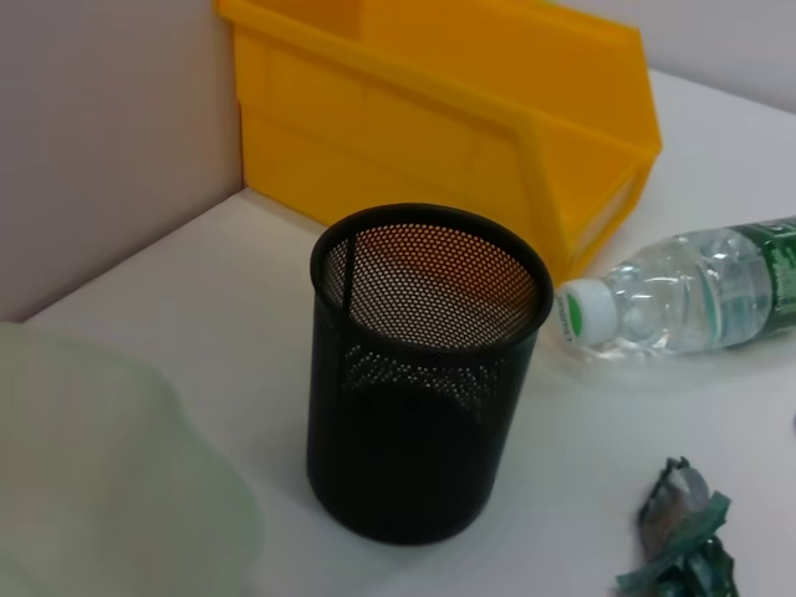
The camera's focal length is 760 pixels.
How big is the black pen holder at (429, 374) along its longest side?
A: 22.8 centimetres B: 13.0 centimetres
B
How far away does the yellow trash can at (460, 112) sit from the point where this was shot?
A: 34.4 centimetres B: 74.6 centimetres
A
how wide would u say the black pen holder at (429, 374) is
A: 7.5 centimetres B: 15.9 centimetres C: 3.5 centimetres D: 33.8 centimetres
A
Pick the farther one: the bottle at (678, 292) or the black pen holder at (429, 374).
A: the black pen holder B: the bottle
B
